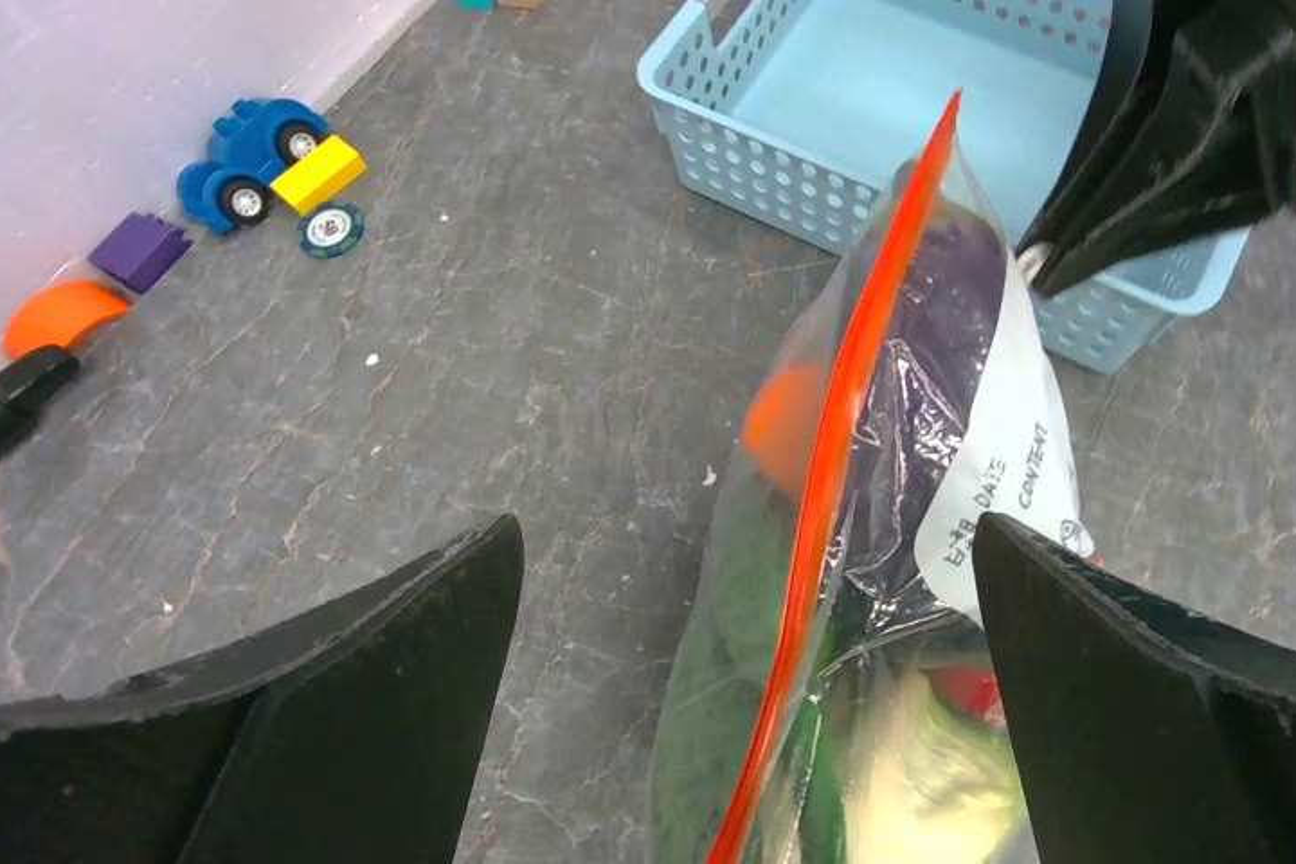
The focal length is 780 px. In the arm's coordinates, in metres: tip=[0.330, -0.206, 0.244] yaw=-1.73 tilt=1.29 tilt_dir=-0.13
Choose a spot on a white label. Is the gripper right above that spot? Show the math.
White label: pixel (1007, 477)
Spot straight below the gripper: (789, 672)
Error right in the picture ≈ 0.060 m
Error up in the picture ≈ 0.023 m
Picture right, in the arm's axes = (cos(yaw), sin(yaw)) = (cos(-1.73), sin(-1.73)) = (-0.159, -0.987)
Picture up, in the arm's axes = (-sin(yaw), cos(yaw)) = (0.987, -0.159)
Move = error right × picture right + error up × picture up = 0.060 × (-0.159, -0.987) + 0.023 × (0.987, -0.159) = (0.013, -0.063) m
New position = tip + move = (0.330, -0.206) + (0.013, -0.063) = (0.343, -0.269) m
Distance to move = √(0.013² + (-0.063)²) = 0.064 m
Lined up (within 0.02 m)? 0.064 ≥ 0.02, so no
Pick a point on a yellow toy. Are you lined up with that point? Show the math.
Yellow toy: pixel (328, 170)
Spot straight below the gripper: (789, 672)
Error right in the picture ≈ -0.270 m
Error up in the picture ≈ 0.290 m
Picture right, in the arm's axes = (cos(yaw), sin(yaw)) = (cos(-1.73), sin(-1.73)) = (-0.159, -0.987)
Picture up, in the arm's axes = (-sin(yaw), cos(yaw)) = (0.987, -0.159)
Move = error right × picture right + error up × picture up = -0.270 × (-0.159, -0.987) + 0.290 × (0.987, -0.159) = (0.329, 0.220) m
New position = tip + move = (0.330, -0.206) + (0.329, 0.220) = (0.659, 0.014) m
Distance to move = √(0.329² + 0.220²) = 0.396 m
Lined up (within 0.02 m)? 0.396 ≥ 0.02, so no
